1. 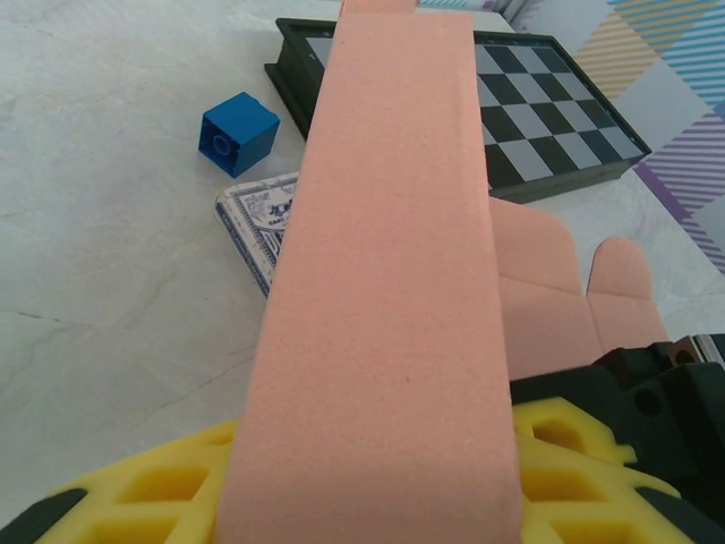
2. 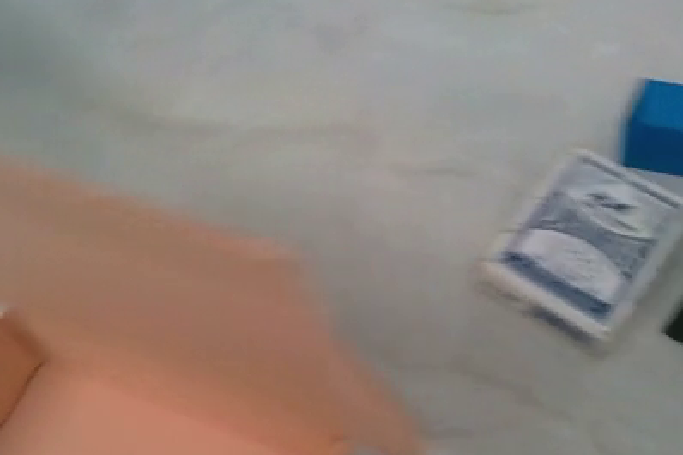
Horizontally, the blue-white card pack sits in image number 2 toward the right.
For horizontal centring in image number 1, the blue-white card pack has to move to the right.
